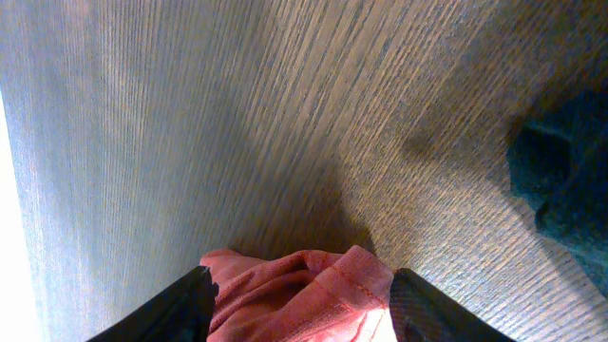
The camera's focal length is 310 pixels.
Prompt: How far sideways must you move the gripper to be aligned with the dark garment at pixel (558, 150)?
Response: To be in line with the dark garment at pixel (558, 150), the fingertips should slide 2.8in right.

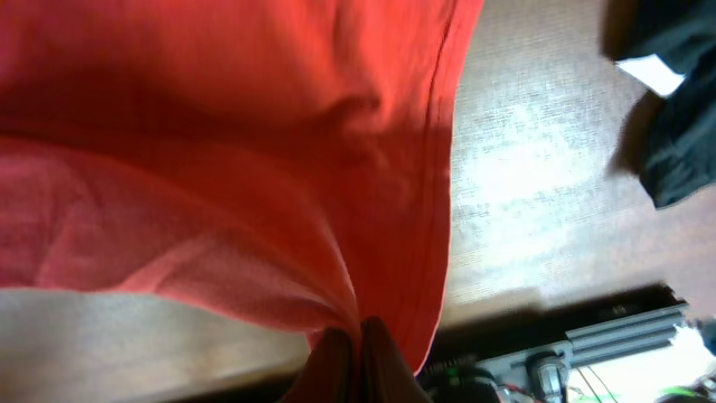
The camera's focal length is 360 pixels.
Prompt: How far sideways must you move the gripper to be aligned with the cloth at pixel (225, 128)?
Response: To be in line with the cloth at pixel (225, 128), the fingertips should slide 2.7in left.

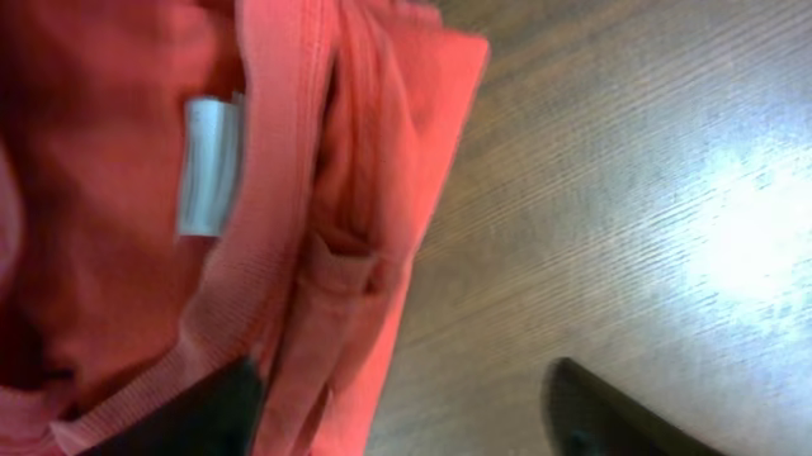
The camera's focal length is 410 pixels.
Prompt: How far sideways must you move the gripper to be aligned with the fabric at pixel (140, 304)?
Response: To be in line with the fabric at pixel (140, 304), the fingertips should slide 2.8in left.

